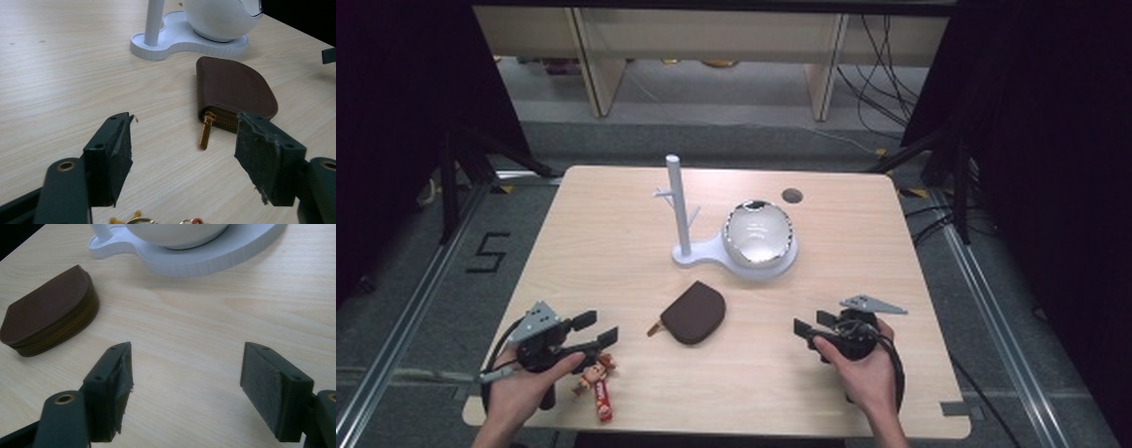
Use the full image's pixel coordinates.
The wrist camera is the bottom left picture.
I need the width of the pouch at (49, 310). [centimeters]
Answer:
That'd be about 10.0 centimeters.
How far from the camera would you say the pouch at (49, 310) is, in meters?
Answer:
It's 0.212 meters away.
